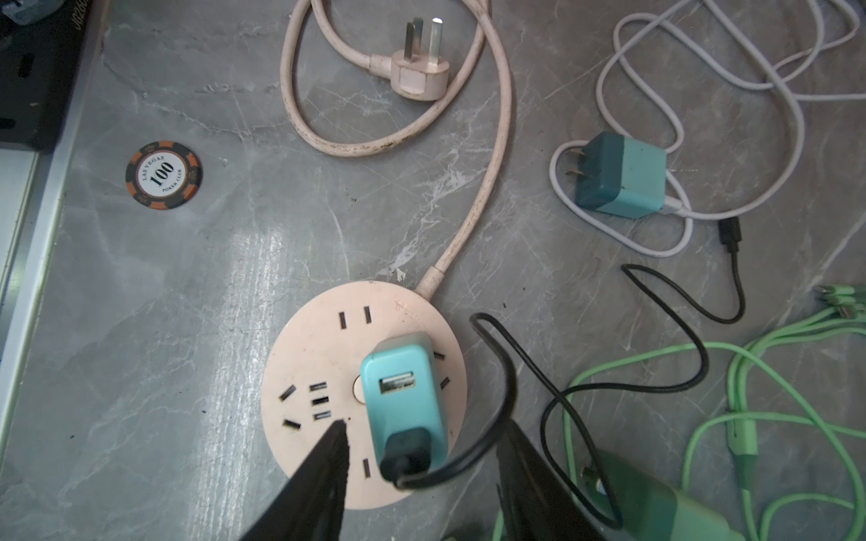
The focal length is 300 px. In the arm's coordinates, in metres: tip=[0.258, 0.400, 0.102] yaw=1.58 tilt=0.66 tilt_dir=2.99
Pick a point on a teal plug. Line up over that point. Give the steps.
Teal plug: pixel (620, 183)
Going straight down, the gripper lands at: (423, 432)
Offset right in the image: about 0.124 m
Offset up in the image: about 0.112 m
Image right, in the arm's axes = (cos(yaw), sin(yaw)) = (cos(1.58), sin(1.58)) = (-0.009, 1.000)
Image up, in the arm's axes = (-sin(yaw), cos(yaw)) = (-1.000, -0.009)
Move = offset right * image right + offset up * image up = 0.124 * (-0.009, 1.000) + 0.112 * (-1.000, -0.009) = (-0.113, 0.123) m
New position = tip + move = (0.258, 0.400) + (-0.113, 0.123) = (0.145, 0.523) m
Distance to move = sqrt((-0.113)^2 + 0.123^2) = 0.167 m
Already lined up (within 0.02 m)? 0.167 >= 0.02, so no
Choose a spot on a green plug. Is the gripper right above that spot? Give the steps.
Green plug: pixel (663, 515)
Going straight down, the gripper lands at: (423, 432)
Offset right in the image: about 0.119 m
Offset up in the image: about -0.048 m
Image right, in the arm's axes = (cos(yaw), sin(yaw)) = (cos(1.58), sin(1.58)) = (-0.009, 1.000)
Image up, in the arm's axes = (-sin(yaw), cos(yaw)) = (-1.000, -0.009)
Move = offset right * image right + offset up * image up = 0.119 * (-0.009, 1.000) + (-0.048) * (-1.000, -0.009) = (0.047, 0.119) m
New position = tip + move = (0.258, 0.400) + (0.047, 0.119) = (0.305, 0.519) m
Distance to move = sqrt(0.047^2 + 0.119^2) = 0.128 m
Lined up (within 0.02 m)? 0.128 >= 0.02, so no
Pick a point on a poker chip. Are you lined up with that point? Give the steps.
Poker chip: pixel (163, 170)
Going straight down, the gripper lands at: (423, 432)
Offset right in the image: about -0.147 m
Offset up in the image: about 0.114 m
Image right, in the arm's axes = (cos(yaw), sin(yaw)) = (cos(1.58), sin(1.58)) = (-0.009, 1.000)
Image up, in the arm's axes = (-sin(yaw), cos(yaw)) = (-1.000, -0.009)
Move = offset right * image right + offset up * image up = -0.147 * (-0.009, 1.000) + 0.114 * (-1.000, -0.009) = (-0.113, -0.148) m
New position = tip + move = (0.258, 0.400) + (-0.113, -0.148) = (0.145, 0.252) m
Distance to move = sqrt((-0.113)^2 + (-0.148)^2) = 0.186 m
Lined up (within 0.02 m)? 0.186 >= 0.02, so no
